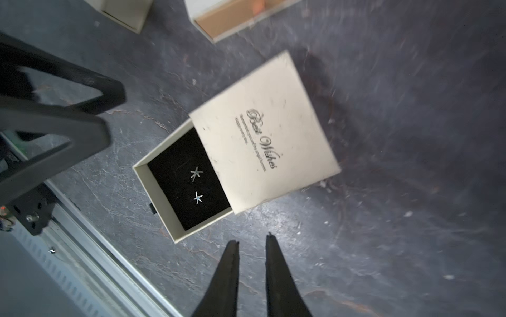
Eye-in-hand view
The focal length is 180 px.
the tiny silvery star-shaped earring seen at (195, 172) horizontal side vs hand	left
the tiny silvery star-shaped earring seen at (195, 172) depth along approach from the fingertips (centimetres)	7.1
